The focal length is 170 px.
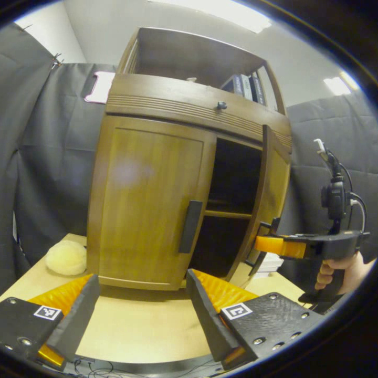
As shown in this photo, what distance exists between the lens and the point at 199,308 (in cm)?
9.2

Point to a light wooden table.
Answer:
[131, 325]

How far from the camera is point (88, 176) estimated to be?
29.87 inches

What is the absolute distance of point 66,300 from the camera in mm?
64

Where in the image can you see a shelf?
(228, 214)

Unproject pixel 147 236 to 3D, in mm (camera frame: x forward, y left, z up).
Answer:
(371, 94, -126)

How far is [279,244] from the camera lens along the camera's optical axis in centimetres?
28.8

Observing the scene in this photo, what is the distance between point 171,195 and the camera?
37.4cm

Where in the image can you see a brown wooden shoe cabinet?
(168,105)

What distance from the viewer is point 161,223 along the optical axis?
0.377 m

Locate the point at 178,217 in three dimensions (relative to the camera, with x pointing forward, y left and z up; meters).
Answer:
(0.387, 0.024, -0.075)

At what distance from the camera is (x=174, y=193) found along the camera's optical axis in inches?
14.80

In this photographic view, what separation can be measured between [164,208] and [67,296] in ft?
1.009

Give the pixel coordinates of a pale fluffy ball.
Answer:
[65,258]

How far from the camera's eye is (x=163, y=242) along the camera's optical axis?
0.385 m

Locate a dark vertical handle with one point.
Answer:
[190,225]
